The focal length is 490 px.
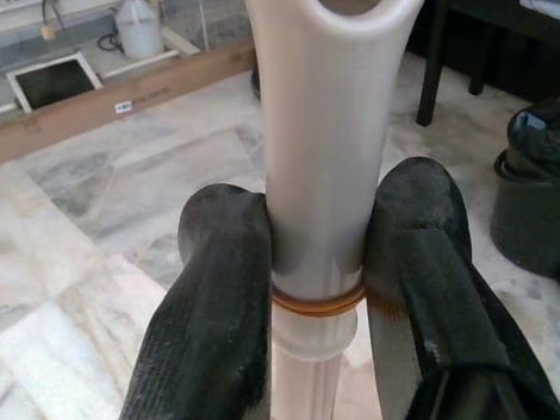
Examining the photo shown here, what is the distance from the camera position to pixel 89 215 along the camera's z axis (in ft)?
4.029

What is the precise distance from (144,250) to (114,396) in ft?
1.132

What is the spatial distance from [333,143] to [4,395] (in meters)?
1.044

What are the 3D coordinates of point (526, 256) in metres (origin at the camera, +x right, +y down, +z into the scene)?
(0.516, 0.097, 1.028)

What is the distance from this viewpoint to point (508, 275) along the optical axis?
104.7cm

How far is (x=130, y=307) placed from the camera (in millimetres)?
1033

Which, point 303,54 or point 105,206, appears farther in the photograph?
point 105,206

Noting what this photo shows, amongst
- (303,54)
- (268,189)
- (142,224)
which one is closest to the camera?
(303,54)

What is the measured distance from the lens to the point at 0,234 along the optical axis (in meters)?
1.195

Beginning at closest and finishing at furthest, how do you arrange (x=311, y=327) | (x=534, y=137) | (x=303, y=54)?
1. (x=303, y=54)
2. (x=311, y=327)
3. (x=534, y=137)

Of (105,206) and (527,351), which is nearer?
(527,351)

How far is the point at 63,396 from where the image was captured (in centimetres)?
90.5

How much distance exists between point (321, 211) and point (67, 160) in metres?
1.455

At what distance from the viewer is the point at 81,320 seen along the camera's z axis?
101.5cm

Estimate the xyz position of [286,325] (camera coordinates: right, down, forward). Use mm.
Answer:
(1, 26, 111)

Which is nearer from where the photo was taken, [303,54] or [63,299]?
[303,54]

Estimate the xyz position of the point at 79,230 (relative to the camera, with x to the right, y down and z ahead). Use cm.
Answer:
(-49.3, 4.8, 119.6)

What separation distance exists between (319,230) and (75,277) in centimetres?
111.9

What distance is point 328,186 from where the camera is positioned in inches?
3.19

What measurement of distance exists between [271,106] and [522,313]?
41.49 inches

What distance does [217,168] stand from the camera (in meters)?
1.336

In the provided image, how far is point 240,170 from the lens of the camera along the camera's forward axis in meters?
1.323

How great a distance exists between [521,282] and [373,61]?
1.088 m
